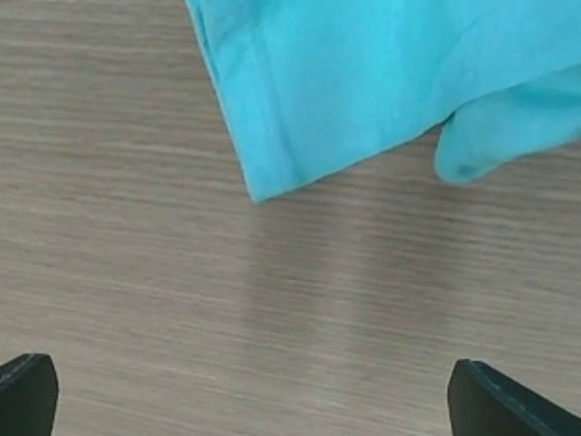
Input: Let me know the depth of the point at [361, 94].
Output: 25.2 centimetres
Input: So how far away from us is the point at [533, 179] in this picture?
Output: 24.8 centimetres
Input: Estimate the camera's range to the point at [57, 23].
Output: 28.5 centimetres
Input: What depth would a depth sensor at the camera report for the point at [62, 134]?
Output: 28.7 centimetres
Input: Along the viewing direction, how far away is the point at [324, 83]?
Output: 25.4 centimetres
Input: How far away does the point at [305, 433] sit from the point where this was shot?
Output: 26.9 centimetres
Input: What distance is there between the point at [324, 83] and the point at [305, 433]?
Output: 12.6 centimetres
Input: i need the depth for the point at [442, 384]
Output: 25.7 centimetres
